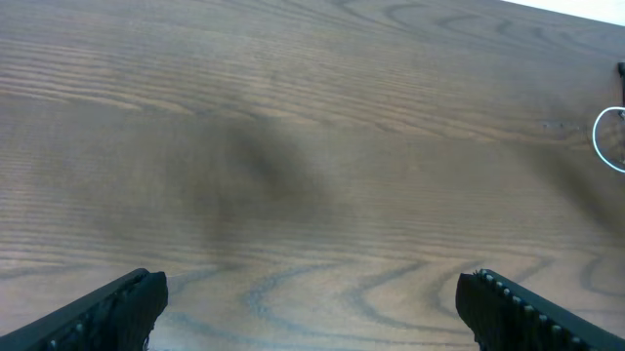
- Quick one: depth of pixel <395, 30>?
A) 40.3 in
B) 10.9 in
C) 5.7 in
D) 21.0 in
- D
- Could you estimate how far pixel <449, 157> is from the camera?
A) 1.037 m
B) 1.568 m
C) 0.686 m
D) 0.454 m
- D
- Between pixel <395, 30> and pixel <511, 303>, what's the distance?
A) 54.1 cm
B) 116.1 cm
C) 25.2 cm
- A
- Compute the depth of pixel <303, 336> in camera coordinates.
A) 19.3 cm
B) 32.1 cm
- B
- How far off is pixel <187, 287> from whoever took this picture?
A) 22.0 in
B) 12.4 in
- B
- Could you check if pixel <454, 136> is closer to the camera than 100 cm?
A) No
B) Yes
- B
